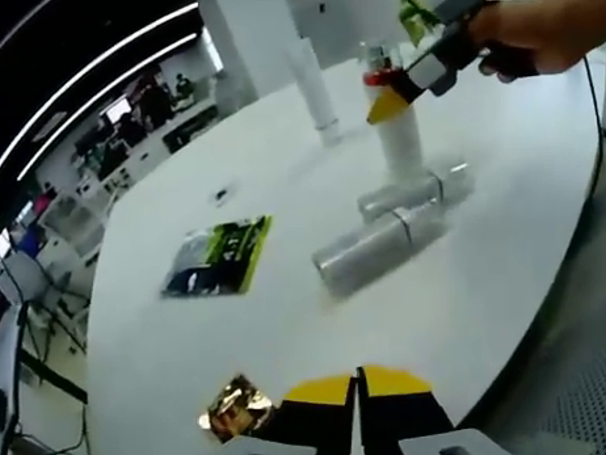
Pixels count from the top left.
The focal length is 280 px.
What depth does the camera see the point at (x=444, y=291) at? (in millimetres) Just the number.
188

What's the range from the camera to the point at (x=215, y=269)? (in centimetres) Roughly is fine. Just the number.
32

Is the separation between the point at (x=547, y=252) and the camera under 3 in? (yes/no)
no

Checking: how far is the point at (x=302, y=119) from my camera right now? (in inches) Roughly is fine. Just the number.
25

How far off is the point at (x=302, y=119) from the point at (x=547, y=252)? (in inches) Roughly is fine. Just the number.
23

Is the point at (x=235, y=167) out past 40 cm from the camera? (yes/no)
yes

